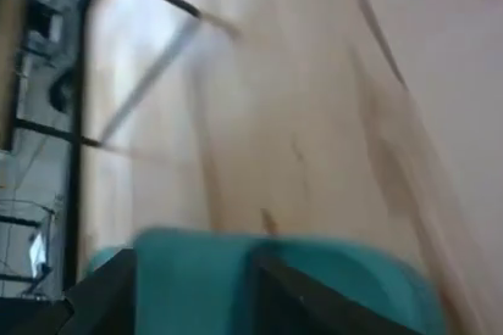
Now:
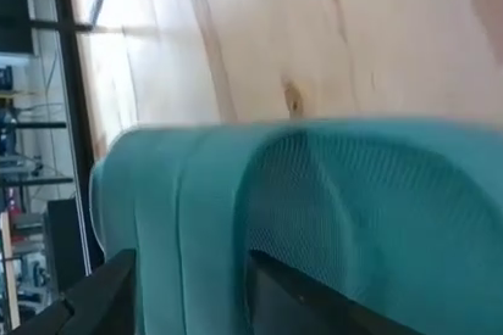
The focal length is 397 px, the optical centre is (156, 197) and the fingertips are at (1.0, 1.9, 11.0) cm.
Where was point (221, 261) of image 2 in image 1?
[217, 322]
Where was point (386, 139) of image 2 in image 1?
[329, 251]
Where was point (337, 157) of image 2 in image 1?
[300, 259]
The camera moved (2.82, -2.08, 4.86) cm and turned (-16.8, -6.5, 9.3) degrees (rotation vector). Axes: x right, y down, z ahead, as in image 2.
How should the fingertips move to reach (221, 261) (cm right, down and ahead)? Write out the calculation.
Same point in image 1: (217, 322)
Lens distortion: small
Corrected for the turn = (217, 322) rotated by (16.8, 6.5, -9.3) degrees = (270, 189)
Parallax in y = 189 - 261 = -72 px
Pixels from centre = 189 - 197 = -8 px
Depth = (focal length * move down - pixels from centre * move ahead) / parallax = (397 * (-2.08) - (-8) * 4.86) / (-72) = (-825.76 - (-38.88)) / (-72) = -786.88 / (-72) = 10.9 cm
Right of the camera = (x - centre x) * depth / focal length = (221 - 156) * 10.9 / 397 = 1.8 cm
Down from the camera = (y - centre y) * depth / focal length = (261 - 197) * 10.9 / 397 = 1.8 cm
Offset = (right, down, depth) - fingertips = (1.8, 1.8, 10.9) - (1.0, 1.9, 11.0) = (0.8, -0.1, -0.1) cm
Would the fingertips close on that exact spot? yes
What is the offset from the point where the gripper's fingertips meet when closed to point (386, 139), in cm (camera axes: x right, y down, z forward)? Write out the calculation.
Same point in image 1: (329, 251)
Lens distortion: small
Corrected for the turn = (329, 251) rotated by (16.8, 6.5, -9.3) degrees = (386, 99)
Parallax in y = 99 - 139 = -40 px
Pixels from centre = 99 - 197 = -98 px
Depth = (focal length * move down - pixels from centre * move ahead) / parallax = (397 * (-2.08) - (-98) * 4.86) / (-40) = (-825.76 - (-476.28)) / (-40) = -349.48 / (-40) = 8.7 cm
Right of the camera = (x - centre x) * depth / focal length = (386 - 156) * 8.7 / 397 = 5.0 cm
Down from the camera = (y - centre y) * depth / focal length = (139 - 197) * 8.7 / 397 = -1.3 cm
Offset = (right, down, depth) - fingertips = (5.0, -1.3, 8.7) - (1.0, 1.9, 11.0) = (4.0, -3.2, -2.3) cm
Would the fingertips close on that exact spot? no
